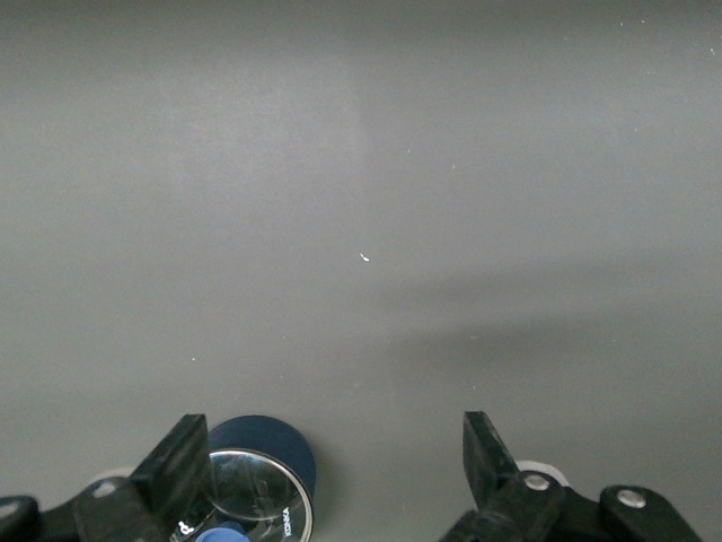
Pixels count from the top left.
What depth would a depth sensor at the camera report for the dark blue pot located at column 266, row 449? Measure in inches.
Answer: 19 inches, roughly.
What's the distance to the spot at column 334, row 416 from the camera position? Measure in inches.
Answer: 22 inches, roughly.
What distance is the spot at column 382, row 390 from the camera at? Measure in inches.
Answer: Around 21 inches.
